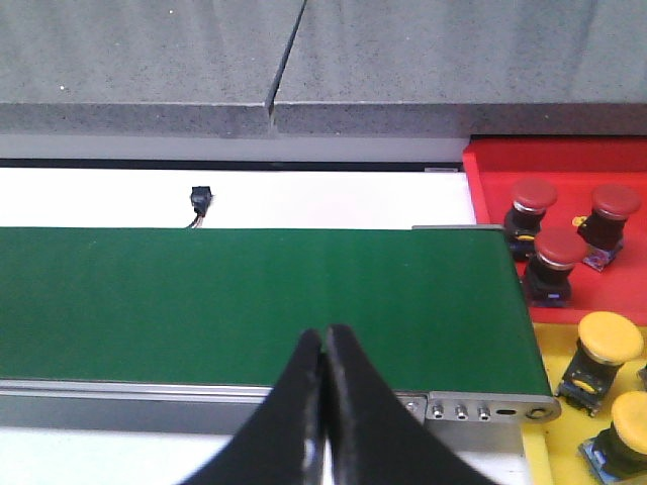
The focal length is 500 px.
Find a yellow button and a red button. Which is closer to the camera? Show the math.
Yellow button: at (610, 335), depth: about 32.6 cm
Red button: at (533, 192), depth: about 43.1 cm
Compare the depths: 32.6 < 43.1
Closer: yellow button
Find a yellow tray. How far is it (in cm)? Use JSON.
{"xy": [551, 444], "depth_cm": 35.3}
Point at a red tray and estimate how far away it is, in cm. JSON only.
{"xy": [578, 164], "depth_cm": 56.1}
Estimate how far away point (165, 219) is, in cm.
55.4
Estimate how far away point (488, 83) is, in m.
0.541
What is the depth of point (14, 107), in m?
0.574
